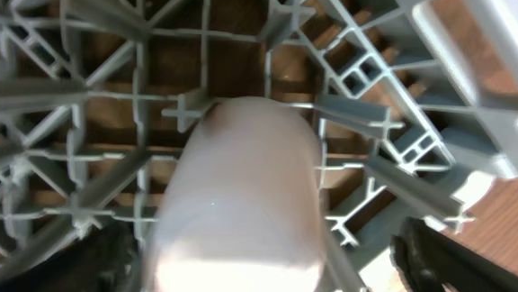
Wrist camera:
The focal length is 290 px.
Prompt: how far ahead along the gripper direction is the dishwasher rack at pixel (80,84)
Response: About 93 millimetres.

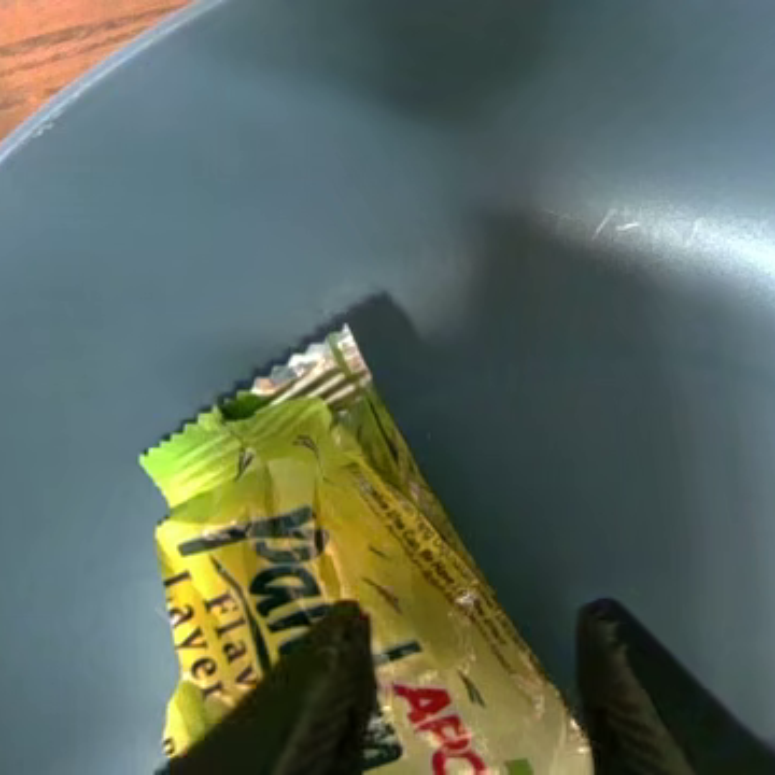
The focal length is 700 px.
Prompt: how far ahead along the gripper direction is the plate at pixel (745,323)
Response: About 27 millimetres.

